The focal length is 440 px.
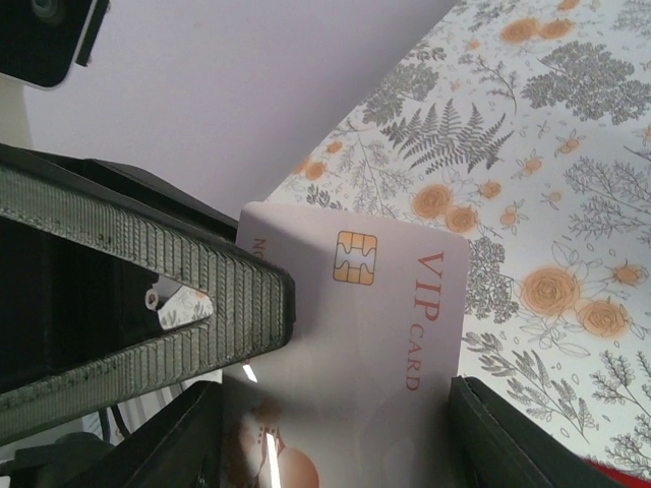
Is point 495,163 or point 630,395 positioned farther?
point 495,163

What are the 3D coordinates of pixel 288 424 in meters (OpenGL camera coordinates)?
(-0.008, -0.037, -0.089)

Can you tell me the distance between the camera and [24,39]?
11.3cm

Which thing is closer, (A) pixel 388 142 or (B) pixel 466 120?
(B) pixel 466 120

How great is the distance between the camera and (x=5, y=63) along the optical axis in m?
0.11

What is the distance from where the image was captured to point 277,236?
3.79 inches

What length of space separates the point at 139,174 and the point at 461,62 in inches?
19.35

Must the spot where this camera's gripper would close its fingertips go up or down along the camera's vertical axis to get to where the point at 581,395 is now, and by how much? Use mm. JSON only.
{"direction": "down", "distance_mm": 69}

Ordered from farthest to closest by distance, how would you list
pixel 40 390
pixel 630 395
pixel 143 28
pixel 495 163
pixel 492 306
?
pixel 143 28, pixel 495 163, pixel 492 306, pixel 630 395, pixel 40 390

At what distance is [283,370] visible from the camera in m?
0.09

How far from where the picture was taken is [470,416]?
79mm

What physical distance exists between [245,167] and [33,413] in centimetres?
54.7

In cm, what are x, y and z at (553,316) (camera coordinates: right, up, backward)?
(17.3, -5.5, -32.5)

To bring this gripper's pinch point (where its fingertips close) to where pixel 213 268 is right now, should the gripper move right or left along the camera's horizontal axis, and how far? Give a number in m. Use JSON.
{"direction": "left", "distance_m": 0.024}

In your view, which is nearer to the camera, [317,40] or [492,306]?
[492,306]

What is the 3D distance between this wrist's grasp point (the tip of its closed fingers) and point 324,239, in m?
0.04

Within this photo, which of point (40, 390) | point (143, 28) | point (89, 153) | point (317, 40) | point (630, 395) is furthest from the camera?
point (317, 40)

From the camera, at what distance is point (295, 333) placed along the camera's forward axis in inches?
3.61

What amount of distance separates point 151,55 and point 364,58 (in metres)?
0.28

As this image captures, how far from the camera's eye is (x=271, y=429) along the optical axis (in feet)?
0.29

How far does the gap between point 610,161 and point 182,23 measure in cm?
44.8

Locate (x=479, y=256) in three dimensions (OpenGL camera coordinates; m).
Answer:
(0.136, -0.011, -0.381)

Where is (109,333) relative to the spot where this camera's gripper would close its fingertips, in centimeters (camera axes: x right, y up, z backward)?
(-6.1, 1.1, -2.2)

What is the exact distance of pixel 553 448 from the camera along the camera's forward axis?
60 millimetres

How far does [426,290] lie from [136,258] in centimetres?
5.9

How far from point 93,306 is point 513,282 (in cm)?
32.3

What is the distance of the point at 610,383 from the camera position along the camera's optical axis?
0.937ft
